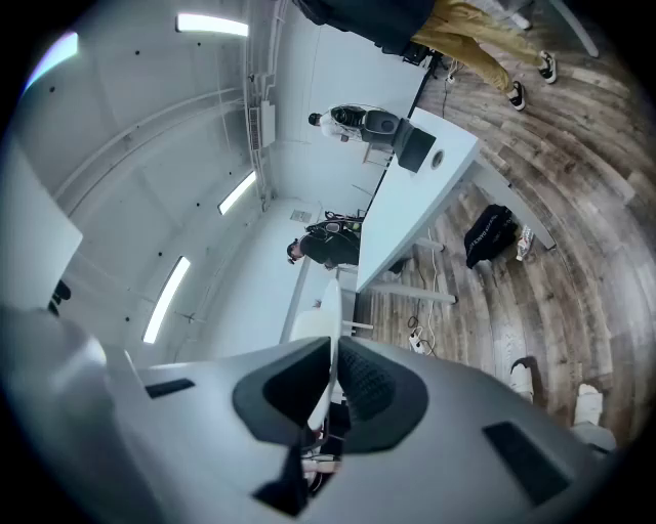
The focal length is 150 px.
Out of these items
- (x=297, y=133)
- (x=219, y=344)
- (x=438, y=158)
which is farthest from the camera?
(x=297, y=133)

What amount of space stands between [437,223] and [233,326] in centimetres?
356.5

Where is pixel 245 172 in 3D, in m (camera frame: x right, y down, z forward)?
(-2.044, -2.111, 3.108)

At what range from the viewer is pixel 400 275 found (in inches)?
75.94

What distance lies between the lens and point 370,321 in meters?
2.47

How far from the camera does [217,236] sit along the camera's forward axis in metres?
2.82

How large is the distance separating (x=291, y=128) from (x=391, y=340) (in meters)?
4.51

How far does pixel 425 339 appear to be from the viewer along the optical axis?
1138 mm

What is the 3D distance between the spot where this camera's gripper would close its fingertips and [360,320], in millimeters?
3147

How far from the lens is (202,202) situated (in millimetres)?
2236

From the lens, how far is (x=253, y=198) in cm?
365.3

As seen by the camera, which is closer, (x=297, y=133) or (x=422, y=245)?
(x=422, y=245)

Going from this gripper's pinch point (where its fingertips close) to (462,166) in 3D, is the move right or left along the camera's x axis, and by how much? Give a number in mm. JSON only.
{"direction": "right", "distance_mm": 314}

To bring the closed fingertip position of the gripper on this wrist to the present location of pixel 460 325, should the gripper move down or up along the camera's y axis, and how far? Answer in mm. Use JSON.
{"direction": "down", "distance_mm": 399}

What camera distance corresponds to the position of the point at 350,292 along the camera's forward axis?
3.44 meters

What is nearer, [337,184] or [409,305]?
[409,305]

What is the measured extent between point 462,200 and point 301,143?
3.63 meters

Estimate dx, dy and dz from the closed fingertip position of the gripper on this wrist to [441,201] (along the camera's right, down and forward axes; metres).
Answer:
(0.309, -0.218, 0.252)

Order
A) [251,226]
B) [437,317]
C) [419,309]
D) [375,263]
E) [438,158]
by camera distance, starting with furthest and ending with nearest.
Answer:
1. [251,226]
2. [419,309]
3. [437,317]
4. [375,263]
5. [438,158]

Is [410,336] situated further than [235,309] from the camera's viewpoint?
No

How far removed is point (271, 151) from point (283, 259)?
2841 millimetres

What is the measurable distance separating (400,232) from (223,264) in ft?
11.31

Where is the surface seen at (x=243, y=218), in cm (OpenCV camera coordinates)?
(-219.6, -106.3, 348.6)

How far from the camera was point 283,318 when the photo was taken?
2772 mm

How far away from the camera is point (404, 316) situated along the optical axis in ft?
5.19

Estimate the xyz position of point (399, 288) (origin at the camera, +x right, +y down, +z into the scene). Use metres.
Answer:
(0.433, 0.174, 0.936)

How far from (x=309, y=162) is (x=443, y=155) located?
4014 millimetres
